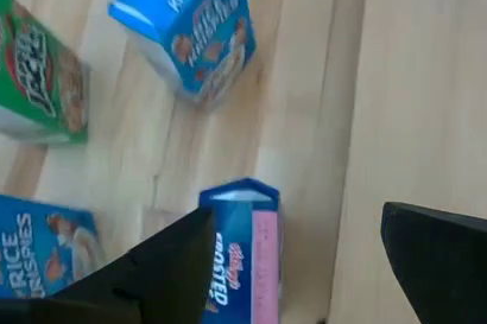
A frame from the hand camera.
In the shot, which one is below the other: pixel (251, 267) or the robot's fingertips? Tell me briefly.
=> Pixel (251, 267) appears below the robot's fingertips in the shot.
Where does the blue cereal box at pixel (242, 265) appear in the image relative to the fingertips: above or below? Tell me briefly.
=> In the image, the blue cereal box at pixel (242, 265) is below the fingertips.
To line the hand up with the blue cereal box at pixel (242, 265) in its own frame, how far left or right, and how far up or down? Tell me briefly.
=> You'd move 19mm to the left and 49mm down.
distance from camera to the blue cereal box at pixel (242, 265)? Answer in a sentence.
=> Seen from the camera, the blue cereal box at pixel (242, 265) lies at a depth of 171mm.
